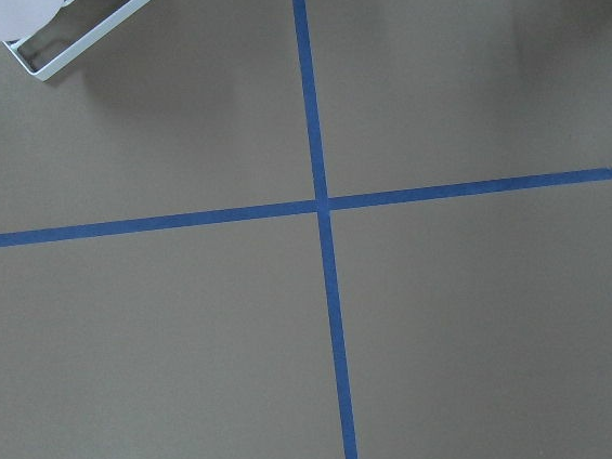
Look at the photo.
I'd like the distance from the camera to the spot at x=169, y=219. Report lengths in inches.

15.6 inches

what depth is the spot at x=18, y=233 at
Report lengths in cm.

39.3 centimetres

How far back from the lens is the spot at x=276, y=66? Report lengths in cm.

39.9 centimetres

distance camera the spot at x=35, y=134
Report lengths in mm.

396 millimetres

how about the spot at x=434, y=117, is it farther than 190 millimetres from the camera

Yep

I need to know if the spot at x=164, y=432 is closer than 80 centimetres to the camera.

Yep

